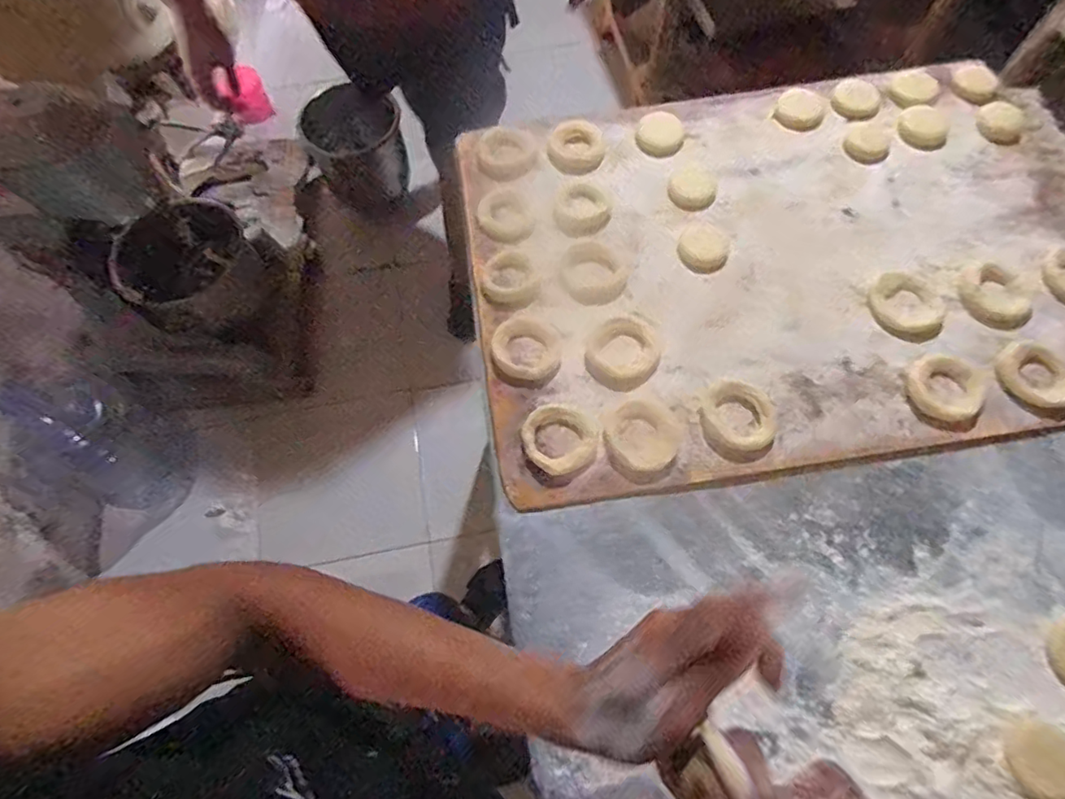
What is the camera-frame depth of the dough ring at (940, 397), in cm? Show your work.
Opposite edges: (904, 389), (987, 389)
Real span across the line of sight: about 7.2 cm
Span in pixels = 987 - 904 = 83 px
Focal length: about 580 px
Distance = focal length * real span / span in pixels = 580 * 7.2 / 83 = 50.3 cm
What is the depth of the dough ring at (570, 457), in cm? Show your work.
Opposite edges: (521, 439), (599, 439)
Real span across the line of sight: about 6.8 cm
Span in pixels = 599 - 521 = 78 px
Distance = focal length * real span / span in pixels = 580 * 6.8 / 78 = 50.6 cm
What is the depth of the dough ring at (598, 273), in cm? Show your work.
Opposite edges: (560, 273), (627, 273)
Real span across the line of sight: about 6.7 cm
Span in pixels = 627 - 560 = 67 px
Distance = focal length * real span / span in pixels = 580 * 6.7 / 67 = 58.0 cm
